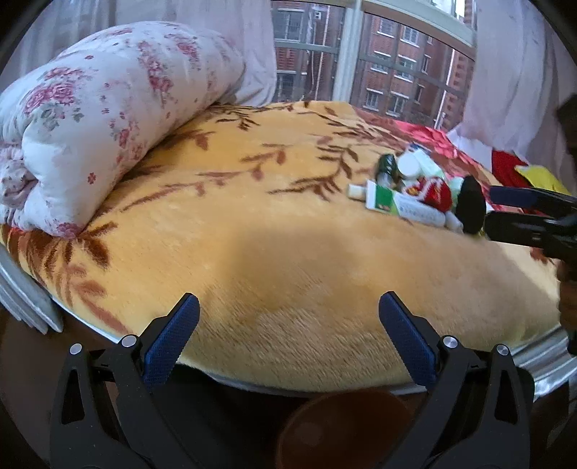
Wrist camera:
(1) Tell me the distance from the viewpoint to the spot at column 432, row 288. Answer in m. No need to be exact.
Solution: 0.15 metres
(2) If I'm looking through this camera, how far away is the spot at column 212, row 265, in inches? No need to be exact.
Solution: 6 inches
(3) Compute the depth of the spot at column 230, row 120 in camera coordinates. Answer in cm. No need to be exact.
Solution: 42 centimetres
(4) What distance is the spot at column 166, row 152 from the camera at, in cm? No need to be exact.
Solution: 32 centimetres
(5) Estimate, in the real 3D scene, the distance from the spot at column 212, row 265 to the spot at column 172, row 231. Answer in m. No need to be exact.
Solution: 0.05 metres
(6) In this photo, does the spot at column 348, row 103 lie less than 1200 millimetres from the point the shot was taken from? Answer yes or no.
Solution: Yes
